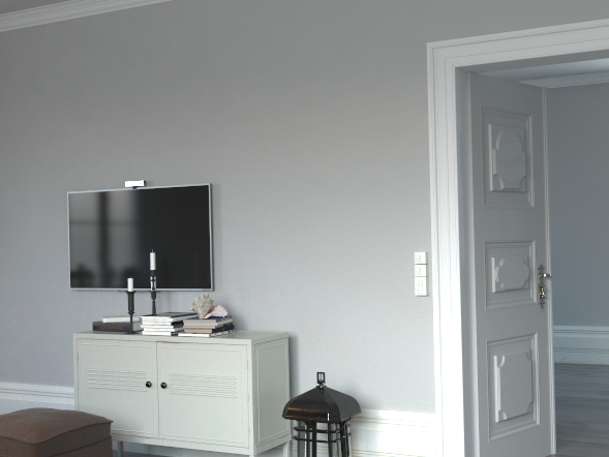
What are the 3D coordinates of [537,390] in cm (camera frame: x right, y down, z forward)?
(128, 89, 508)

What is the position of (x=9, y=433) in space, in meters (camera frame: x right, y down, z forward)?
(-1.31, 0.91, 4.04)

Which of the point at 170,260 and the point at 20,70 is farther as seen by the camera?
the point at 20,70

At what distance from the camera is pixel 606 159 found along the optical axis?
8.71 m

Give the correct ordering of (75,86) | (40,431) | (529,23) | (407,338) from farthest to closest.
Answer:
(75,86) → (407,338) → (529,23) → (40,431)

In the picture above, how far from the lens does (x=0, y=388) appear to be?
595 cm

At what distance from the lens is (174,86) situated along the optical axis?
210 inches

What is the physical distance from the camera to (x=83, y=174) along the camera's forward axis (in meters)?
5.65

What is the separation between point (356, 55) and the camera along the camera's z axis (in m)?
4.79

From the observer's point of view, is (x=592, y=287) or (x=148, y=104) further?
(x=592, y=287)

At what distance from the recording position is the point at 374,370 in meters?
4.74

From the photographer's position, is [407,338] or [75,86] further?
[75,86]

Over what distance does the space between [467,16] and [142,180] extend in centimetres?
213

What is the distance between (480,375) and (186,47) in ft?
8.09

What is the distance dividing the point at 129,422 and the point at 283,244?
49.4 inches

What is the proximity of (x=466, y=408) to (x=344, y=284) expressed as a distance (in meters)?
0.88

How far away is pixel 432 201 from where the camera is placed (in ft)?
14.9

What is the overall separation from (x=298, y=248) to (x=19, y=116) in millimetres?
2216

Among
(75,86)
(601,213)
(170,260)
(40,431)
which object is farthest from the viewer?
(601,213)

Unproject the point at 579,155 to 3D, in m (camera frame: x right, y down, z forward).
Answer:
(2.62, -0.69, 8.83)

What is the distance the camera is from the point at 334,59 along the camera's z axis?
4850mm

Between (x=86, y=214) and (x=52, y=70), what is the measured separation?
964 millimetres

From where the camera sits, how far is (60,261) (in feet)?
18.8
